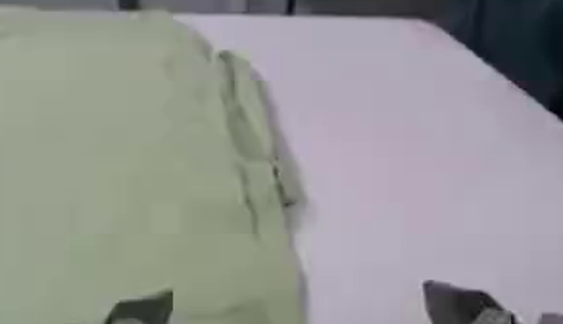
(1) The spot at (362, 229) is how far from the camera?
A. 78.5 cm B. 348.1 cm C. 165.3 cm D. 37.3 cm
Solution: D
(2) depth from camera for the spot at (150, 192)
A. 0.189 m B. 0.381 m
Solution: B
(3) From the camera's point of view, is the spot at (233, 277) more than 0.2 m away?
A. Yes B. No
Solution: A
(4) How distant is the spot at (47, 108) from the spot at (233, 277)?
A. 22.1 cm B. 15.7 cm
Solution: A
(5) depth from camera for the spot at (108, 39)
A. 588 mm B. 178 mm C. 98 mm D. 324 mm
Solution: A
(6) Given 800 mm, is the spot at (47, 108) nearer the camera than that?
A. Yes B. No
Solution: A
